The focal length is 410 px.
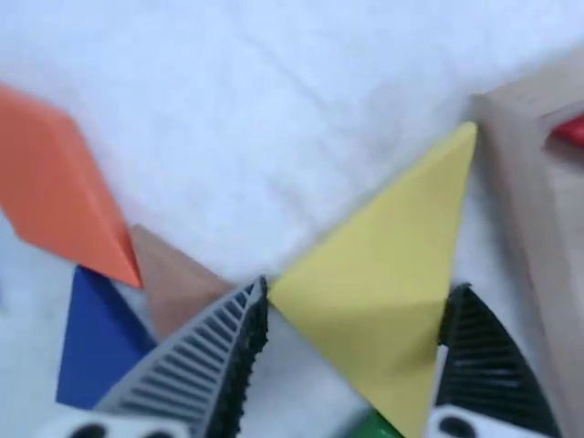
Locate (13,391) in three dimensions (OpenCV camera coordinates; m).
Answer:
(-0.089, 0.055, 0.130)

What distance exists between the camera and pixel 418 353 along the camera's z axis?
115 mm

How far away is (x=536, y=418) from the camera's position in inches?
3.09

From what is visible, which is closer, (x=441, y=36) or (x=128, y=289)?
(x=441, y=36)

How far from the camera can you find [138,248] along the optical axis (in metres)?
0.10

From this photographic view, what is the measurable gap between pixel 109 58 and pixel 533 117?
9.9 centimetres

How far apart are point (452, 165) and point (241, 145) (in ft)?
0.17

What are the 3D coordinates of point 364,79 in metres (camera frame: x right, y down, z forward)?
(0.017, -0.033, 0.097)

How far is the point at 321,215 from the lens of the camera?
108 millimetres

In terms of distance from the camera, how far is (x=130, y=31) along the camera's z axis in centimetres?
9.5

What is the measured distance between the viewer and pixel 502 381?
86mm

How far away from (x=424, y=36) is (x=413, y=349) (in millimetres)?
80

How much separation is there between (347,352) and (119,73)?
0.303 ft

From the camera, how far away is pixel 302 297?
0.359ft

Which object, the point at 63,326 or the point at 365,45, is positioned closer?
the point at 365,45

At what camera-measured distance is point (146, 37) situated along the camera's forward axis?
3.74 inches

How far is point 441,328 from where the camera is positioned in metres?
0.11

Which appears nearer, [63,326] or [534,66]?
[534,66]

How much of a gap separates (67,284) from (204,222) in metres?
0.04

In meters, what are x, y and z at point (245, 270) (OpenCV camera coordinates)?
(-0.013, 0.014, 0.114)

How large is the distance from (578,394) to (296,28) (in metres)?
0.13
